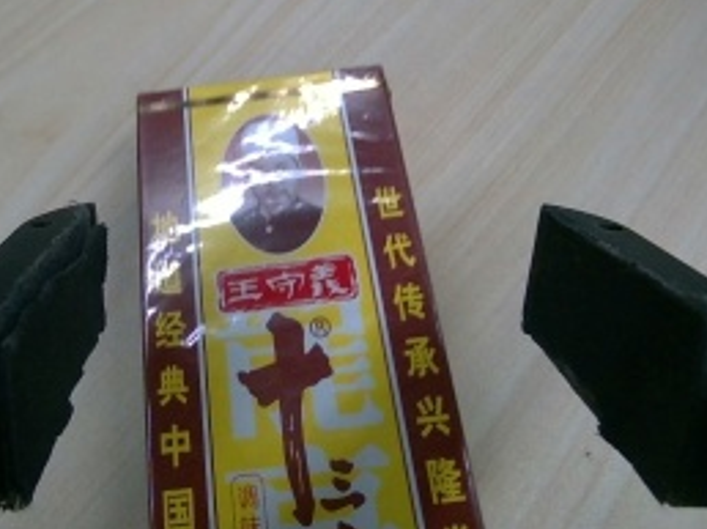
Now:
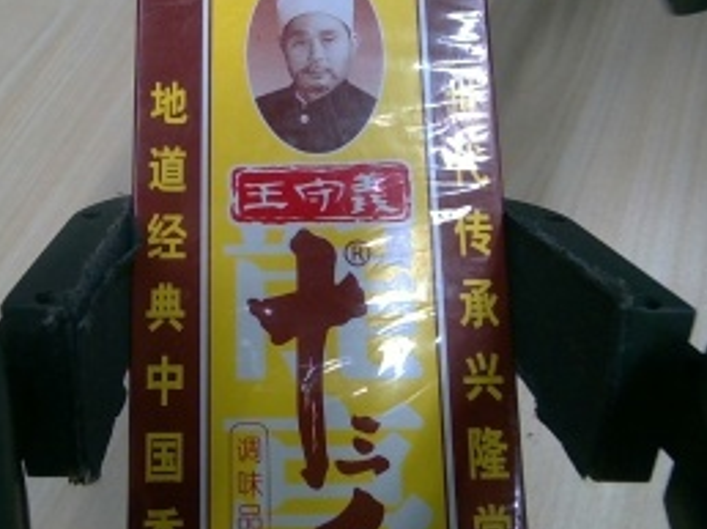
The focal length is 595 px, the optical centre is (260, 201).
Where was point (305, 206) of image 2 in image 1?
moved
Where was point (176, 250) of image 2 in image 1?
moved
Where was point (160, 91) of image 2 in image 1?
moved
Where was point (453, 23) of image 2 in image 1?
moved
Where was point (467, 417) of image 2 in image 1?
moved
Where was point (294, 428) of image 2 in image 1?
moved
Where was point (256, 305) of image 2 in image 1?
moved
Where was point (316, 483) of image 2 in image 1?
moved
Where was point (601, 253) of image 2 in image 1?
on the gripper
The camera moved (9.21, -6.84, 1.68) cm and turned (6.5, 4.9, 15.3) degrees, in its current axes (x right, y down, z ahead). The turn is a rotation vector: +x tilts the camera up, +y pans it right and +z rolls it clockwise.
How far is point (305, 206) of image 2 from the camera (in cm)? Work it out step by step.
In image 1: it moved, so can't triangulate
Depth ≈ 8.2 cm
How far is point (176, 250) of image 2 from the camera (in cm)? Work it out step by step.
In image 1: it moved, so can't triangulate
Depth ≈ 8.2 cm
